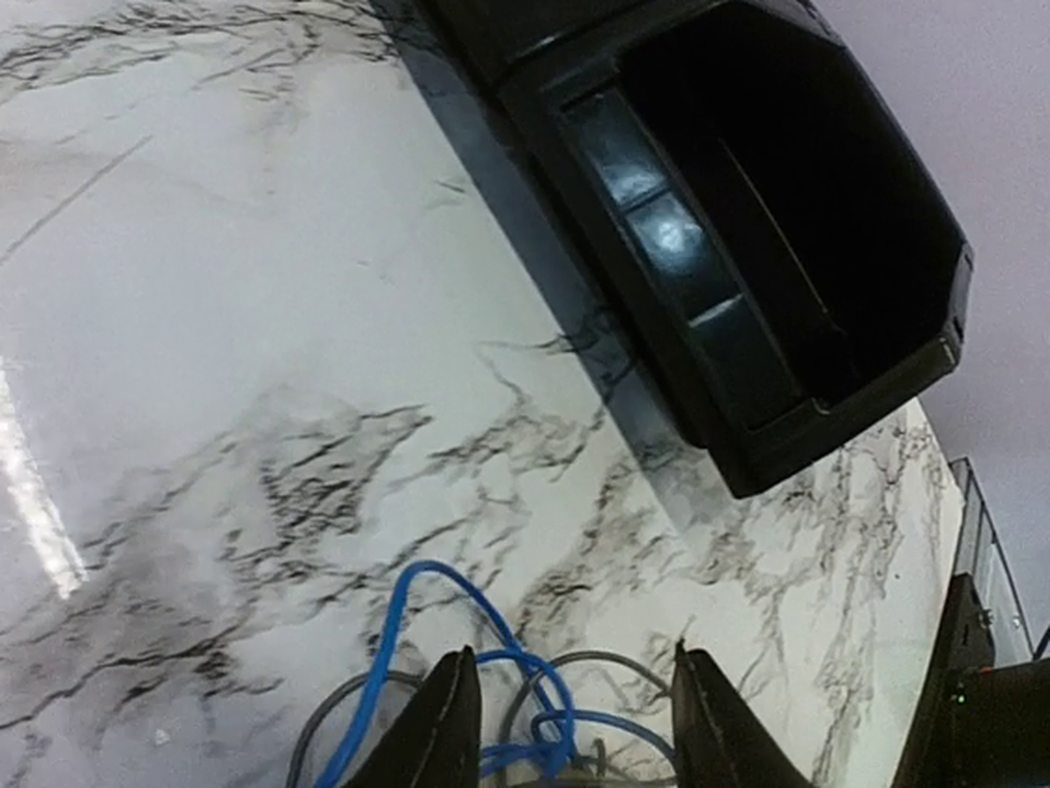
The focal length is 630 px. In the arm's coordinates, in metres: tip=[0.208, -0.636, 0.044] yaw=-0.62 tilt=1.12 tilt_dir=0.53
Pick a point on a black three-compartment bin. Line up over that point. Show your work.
Black three-compartment bin: at (771, 239)
Spot straight below the gripper: (481, 681)
Offset right in the image ≈ 0.139 m
Offset up in the image ≈ 0.184 m
Image right, in the arm's axes = (cos(yaw), sin(yaw)) = (cos(-0.62), sin(-0.62)) = (0.814, -0.581)
Image up, in the arm's axes = (-sin(yaw), cos(yaw)) = (0.581, 0.814)
Move = offset right × image right + offset up × image up = 0.139 × (0.814, -0.581) + 0.184 × (0.581, 0.814) = (0.220, 0.069) m
Goal = tip + move = (0.208, -0.636) + (0.220, 0.069) = (0.428, -0.567) m
Length of the move = √(0.220² + 0.069²) = 0.231 m
Already lined up (within 0.02 m)? 0.231 ≥ 0.02, so no
